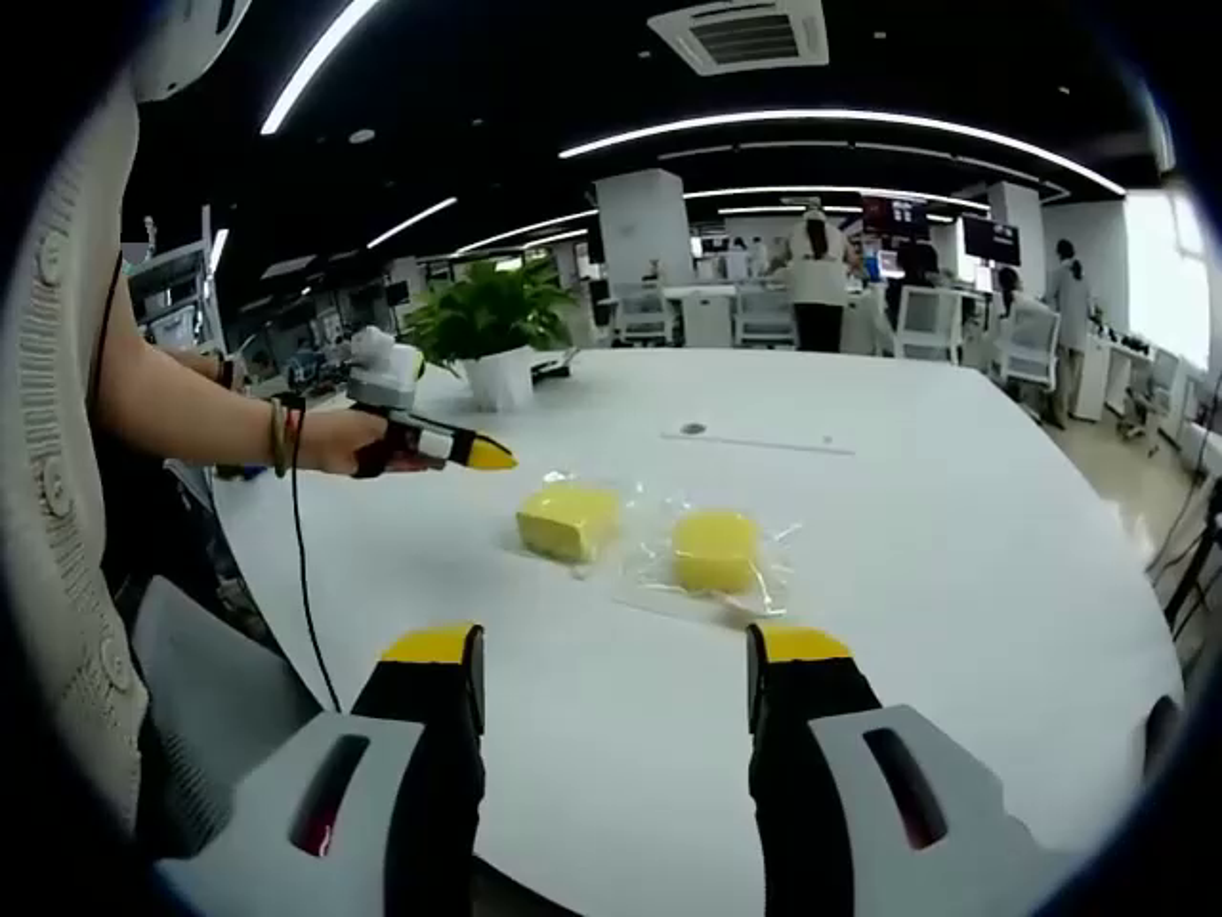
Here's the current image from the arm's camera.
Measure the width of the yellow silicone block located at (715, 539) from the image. 0.068 m
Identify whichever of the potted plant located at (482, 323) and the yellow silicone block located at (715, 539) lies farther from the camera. That's the potted plant.
